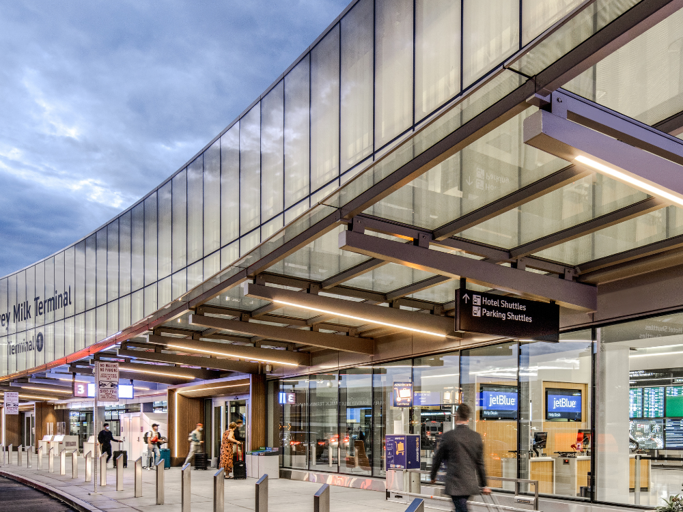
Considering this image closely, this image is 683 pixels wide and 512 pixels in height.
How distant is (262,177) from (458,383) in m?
5.97

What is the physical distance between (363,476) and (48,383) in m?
25.0

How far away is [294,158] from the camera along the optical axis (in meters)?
16.3

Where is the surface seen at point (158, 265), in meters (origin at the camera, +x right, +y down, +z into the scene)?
(-5.93, 0.30, 28.71)

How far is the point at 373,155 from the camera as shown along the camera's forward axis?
12.3 meters

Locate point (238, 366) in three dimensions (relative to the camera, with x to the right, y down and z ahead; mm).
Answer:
(-3112, 3392, 26723)

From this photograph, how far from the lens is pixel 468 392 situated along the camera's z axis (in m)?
17.6

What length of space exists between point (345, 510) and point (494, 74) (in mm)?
10510

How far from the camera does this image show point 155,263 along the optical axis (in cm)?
2903

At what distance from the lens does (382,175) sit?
347 inches

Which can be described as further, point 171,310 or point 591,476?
point 171,310

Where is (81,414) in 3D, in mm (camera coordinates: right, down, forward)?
(-15360, 9402, 52812)

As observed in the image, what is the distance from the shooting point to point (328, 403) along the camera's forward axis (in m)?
23.8

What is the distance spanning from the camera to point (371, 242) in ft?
33.8

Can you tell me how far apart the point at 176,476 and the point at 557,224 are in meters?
18.8

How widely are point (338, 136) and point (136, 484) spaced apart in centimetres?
853

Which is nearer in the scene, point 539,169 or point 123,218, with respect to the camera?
point 539,169

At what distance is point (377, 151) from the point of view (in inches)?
481

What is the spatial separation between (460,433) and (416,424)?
11.0 meters

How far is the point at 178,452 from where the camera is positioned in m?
32.9

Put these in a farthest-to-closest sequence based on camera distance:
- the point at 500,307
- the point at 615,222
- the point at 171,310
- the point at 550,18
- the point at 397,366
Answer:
the point at 397,366
the point at 171,310
the point at 500,307
the point at 615,222
the point at 550,18

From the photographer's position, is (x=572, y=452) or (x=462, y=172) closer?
(x=462, y=172)

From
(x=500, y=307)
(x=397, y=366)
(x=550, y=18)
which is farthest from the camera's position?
(x=397, y=366)
